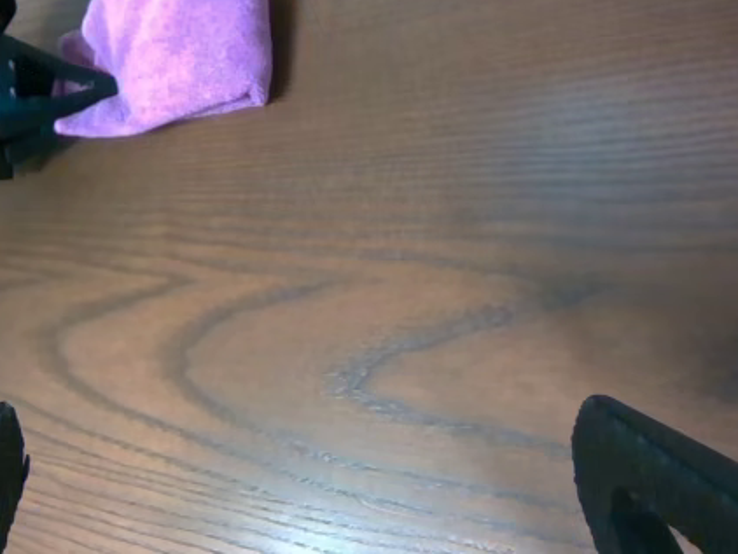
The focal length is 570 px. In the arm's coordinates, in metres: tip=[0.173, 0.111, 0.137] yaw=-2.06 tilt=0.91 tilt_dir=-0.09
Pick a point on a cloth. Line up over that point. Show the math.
Cloth: at (177, 37)
Going straight down, the gripper lands at: (460, 456)
Gap right in the image ≈ -0.129 m
Gap up in the image ≈ 0.225 m
Image right, in the arm's axes = (cos(yaw), sin(yaw)) = (cos(-2.06), sin(-2.06)) = (-0.470, -0.883)
Image up, in the arm's axes = (-sin(yaw), cos(yaw)) = (0.883, -0.470)
Move = gap right × image right + gap up × image up = -0.129 × (-0.470, -0.883) + 0.225 × (0.883, -0.470) = (0.259, 0.008) m
New position = tip + move = (0.173, 0.111) + (0.259, 0.008) = (0.432, 0.119) m
Length of the move = √(0.259² + 0.008²) = 0.259 m
Lined up to begin with (within 0.02 m)? 0.259 ≥ 0.02, so no
